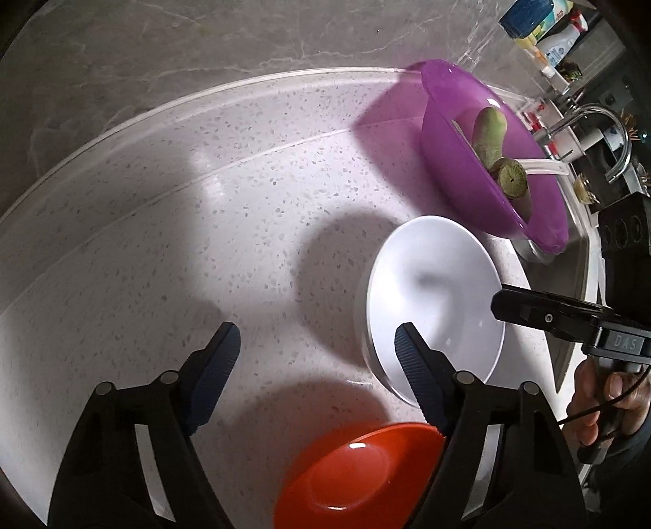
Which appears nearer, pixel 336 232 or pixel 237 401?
pixel 237 401

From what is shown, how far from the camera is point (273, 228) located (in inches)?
7.25

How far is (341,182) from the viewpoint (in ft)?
0.71

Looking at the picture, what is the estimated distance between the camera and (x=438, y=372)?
73 millimetres

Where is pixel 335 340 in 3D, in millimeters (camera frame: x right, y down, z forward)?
(10, 55, 173)

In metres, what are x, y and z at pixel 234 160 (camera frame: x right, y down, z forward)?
(-0.072, -0.085, 0.184)

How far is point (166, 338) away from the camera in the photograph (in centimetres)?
13.7

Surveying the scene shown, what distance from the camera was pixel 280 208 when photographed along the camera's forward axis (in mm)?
191

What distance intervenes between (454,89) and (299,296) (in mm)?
315

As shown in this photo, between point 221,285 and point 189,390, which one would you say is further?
point 221,285

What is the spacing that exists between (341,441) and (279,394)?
0.179 feet

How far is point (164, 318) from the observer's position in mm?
141

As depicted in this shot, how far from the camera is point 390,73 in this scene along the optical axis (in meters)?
0.19

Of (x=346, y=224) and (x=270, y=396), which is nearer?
(x=270, y=396)

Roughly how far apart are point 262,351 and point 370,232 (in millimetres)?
130

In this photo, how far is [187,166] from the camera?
0.16 meters

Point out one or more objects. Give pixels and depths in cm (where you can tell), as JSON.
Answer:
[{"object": "grey marbled wall", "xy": [121, 61]}, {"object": "white speckled counter", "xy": [170, 227], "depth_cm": 15.9}, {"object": "curved metal faucet", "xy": [626, 145]}]

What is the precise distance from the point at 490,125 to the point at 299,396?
356mm
